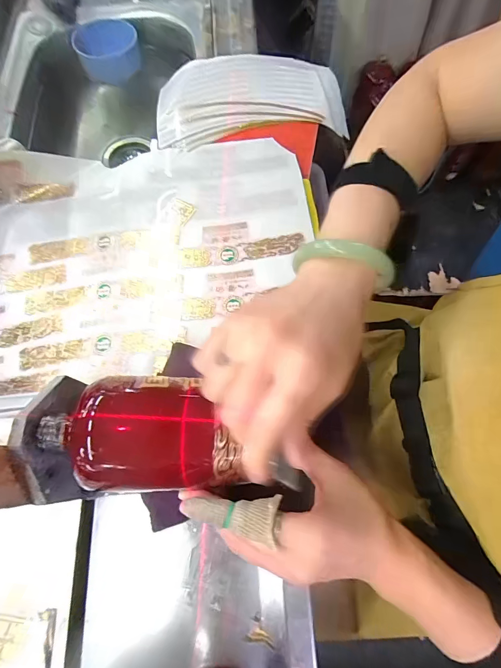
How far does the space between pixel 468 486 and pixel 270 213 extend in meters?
0.347

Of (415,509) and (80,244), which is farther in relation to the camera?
(80,244)

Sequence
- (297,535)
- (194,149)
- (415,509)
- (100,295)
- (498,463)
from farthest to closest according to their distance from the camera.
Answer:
(194,149) > (100,295) > (415,509) > (297,535) > (498,463)

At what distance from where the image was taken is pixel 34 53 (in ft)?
1.905

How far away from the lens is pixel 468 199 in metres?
0.922

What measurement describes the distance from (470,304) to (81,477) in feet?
0.989

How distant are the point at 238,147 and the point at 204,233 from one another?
152 mm

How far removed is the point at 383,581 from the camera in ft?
0.818

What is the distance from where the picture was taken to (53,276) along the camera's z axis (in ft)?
1.380

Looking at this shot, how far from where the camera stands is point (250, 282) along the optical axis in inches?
15.84

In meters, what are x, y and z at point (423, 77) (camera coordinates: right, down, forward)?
(0.141, -0.209, 0.281)

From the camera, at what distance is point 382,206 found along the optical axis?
25.8 cm

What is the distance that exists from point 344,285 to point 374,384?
23.1cm

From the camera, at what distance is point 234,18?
23.04 inches

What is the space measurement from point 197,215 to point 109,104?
0.402m

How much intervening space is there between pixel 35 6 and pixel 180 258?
64.6 centimetres

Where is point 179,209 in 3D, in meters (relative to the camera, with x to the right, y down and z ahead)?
(-0.090, -0.158, 0.438)

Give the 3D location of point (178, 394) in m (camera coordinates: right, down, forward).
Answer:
(-0.052, 0.044, 0.251)

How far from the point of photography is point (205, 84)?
0.517m

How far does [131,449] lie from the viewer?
0.246 meters

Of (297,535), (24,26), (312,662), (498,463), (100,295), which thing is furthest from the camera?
(24,26)

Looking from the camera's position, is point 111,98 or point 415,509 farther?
point 111,98

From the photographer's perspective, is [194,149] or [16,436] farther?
[194,149]
